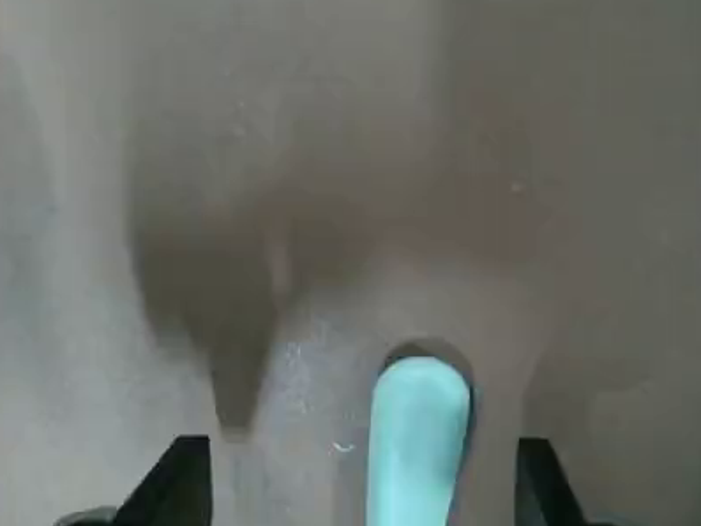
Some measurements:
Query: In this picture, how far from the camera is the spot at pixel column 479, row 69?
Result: 13.2 centimeters.
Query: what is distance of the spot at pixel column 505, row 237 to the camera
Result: 14.4 centimeters.
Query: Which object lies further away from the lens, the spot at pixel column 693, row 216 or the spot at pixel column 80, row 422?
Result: The spot at pixel column 80, row 422.
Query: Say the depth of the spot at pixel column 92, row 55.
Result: 14.1 centimeters.
